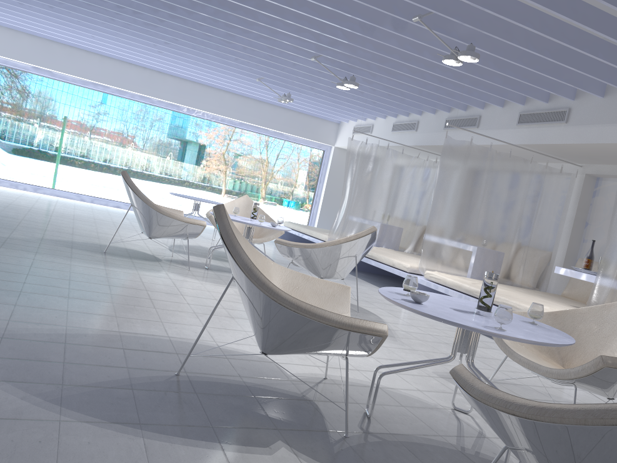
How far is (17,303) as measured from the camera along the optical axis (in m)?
2.88

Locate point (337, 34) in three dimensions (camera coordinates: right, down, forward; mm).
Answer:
(287, -1920, 5404)

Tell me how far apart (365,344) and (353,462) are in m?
0.41

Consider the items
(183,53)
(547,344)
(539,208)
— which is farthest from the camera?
(183,53)

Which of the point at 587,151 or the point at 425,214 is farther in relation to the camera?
the point at 425,214

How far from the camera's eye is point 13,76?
33.5ft

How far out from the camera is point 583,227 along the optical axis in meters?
6.77

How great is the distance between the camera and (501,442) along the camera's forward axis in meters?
2.44

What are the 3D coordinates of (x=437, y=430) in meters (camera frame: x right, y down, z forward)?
(0.56, 0.86, 2.42)

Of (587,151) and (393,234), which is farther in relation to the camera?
(393,234)

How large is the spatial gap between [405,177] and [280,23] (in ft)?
11.8

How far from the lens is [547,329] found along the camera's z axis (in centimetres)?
239

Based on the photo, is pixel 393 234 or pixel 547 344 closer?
pixel 547 344

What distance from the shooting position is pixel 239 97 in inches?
397

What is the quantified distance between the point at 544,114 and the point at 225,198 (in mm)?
7439

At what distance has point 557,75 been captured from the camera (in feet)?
17.0

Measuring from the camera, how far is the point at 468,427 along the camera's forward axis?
2.54 meters

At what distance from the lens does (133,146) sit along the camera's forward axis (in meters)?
11.2

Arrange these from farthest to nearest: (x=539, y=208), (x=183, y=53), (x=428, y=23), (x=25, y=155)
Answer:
(x=25, y=155), (x=183, y=53), (x=539, y=208), (x=428, y=23)

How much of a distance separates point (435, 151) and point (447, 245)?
9.15 ft

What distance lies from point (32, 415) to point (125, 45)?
23.6 feet

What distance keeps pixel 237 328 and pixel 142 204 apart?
195cm

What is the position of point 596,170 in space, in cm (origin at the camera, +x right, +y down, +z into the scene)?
(339, -72, 654)
